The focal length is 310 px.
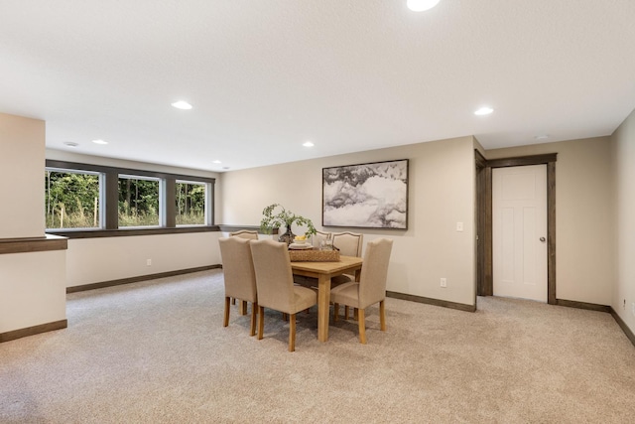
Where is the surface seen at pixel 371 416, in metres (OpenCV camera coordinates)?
(0.32, 1.20, 1.81)

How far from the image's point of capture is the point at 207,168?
640cm

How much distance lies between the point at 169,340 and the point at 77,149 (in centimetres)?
344

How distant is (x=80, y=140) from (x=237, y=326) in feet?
10.4

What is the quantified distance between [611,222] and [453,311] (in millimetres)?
2113

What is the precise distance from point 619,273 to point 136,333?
509cm

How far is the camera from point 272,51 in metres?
1.82

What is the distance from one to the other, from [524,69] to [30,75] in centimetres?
336

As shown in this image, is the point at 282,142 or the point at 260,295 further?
the point at 282,142

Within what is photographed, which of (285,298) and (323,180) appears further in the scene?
(323,180)

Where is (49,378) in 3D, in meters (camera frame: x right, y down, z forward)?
(-1.92, 1.19, 2.20)

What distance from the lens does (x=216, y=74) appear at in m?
2.14

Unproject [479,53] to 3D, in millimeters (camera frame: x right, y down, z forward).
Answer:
(960, -940, 1814)

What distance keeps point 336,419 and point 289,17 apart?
219 centimetres

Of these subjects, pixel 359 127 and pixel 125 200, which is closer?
pixel 359 127

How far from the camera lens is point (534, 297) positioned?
421 cm

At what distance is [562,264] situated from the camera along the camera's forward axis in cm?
397

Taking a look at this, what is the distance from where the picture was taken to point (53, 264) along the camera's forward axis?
124 inches

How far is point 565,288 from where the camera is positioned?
156 inches

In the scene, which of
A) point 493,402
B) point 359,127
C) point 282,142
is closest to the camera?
point 493,402

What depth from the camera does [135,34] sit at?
1640 mm

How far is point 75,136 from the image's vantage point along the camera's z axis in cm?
379

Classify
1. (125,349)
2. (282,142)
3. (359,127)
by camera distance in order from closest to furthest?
(125,349) < (359,127) < (282,142)
